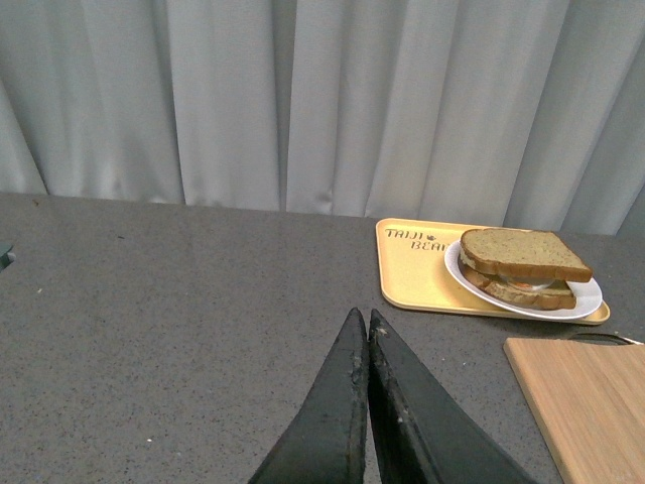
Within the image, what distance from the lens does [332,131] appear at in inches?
25.48

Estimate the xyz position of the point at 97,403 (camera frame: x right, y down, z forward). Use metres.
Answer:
(-0.217, 0.150, 0.384)

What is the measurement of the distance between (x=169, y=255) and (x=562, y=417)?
21.03 inches

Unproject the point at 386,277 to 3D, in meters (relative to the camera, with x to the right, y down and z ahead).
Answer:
(0.094, 0.043, 0.585)

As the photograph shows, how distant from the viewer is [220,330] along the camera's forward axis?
1.572 ft

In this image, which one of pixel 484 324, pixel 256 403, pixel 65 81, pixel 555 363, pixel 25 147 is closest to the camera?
pixel 256 403

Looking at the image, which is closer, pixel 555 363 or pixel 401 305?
pixel 555 363

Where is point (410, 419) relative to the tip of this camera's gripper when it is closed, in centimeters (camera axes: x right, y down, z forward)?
(0.4, 0.9, -3.7)

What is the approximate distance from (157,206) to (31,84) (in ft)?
0.865

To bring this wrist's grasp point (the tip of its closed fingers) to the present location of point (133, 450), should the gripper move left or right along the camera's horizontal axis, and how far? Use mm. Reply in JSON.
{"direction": "left", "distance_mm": 175}

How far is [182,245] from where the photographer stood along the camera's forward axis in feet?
2.065

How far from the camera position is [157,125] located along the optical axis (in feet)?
2.167

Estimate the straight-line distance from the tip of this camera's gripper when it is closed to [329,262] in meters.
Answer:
0.513

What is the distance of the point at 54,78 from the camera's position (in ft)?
2.051

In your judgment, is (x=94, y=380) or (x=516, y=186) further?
(x=516, y=186)

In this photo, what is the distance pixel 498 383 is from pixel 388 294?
0.172m

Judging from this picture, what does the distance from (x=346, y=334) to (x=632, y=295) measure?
2.259ft

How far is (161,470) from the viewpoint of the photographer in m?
0.336

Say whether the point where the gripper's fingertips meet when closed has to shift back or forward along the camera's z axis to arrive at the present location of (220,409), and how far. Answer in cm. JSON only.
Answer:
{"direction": "forward", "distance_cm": 28.6}

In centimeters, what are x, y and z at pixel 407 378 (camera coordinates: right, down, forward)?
(1.6, 2.4, 7.3)

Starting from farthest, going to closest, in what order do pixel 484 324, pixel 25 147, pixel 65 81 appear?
pixel 25 147
pixel 65 81
pixel 484 324

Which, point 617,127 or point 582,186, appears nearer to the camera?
point 617,127

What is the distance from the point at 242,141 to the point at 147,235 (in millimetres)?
216

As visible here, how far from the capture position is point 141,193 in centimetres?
72.7

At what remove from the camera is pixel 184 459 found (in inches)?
13.57

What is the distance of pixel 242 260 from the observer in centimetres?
60.5

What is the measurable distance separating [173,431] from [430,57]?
0.570 metres
